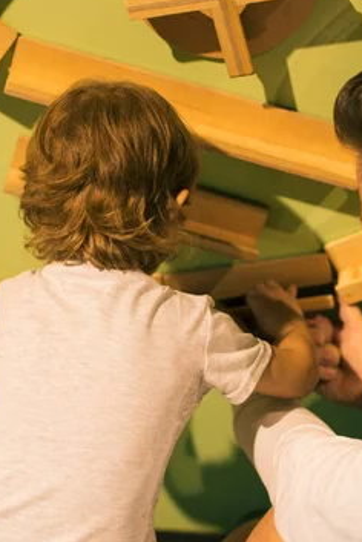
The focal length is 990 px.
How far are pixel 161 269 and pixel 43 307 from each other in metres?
0.27

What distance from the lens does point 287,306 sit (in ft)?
4.10

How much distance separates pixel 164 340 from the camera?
1072mm

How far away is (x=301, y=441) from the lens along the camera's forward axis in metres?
1.07

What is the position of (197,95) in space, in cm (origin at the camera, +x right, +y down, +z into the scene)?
(2, -21, 118)

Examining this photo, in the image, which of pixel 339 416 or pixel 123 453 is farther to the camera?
pixel 339 416

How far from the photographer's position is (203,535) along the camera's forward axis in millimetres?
1524

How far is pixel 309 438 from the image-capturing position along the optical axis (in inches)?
42.2

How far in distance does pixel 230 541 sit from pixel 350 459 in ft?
1.72

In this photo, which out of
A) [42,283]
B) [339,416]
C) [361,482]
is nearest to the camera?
[361,482]

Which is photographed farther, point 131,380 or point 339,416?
point 339,416

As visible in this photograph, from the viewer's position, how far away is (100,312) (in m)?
1.07

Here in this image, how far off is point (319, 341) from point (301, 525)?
0.34 m

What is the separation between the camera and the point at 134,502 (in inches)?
43.0

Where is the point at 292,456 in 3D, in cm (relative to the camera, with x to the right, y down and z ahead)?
(12, 20, 105)

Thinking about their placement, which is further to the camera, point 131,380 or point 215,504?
point 215,504

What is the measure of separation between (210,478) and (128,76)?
62 cm

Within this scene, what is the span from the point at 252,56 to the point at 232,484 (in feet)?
2.14

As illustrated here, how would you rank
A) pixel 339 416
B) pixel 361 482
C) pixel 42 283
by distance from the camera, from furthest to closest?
pixel 339 416 > pixel 42 283 > pixel 361 482

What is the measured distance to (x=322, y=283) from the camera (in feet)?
4.22

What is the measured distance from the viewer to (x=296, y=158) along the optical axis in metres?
1.15

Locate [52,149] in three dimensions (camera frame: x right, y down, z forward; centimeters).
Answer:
(-14, -13, 111)

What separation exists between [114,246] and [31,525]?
0.31m
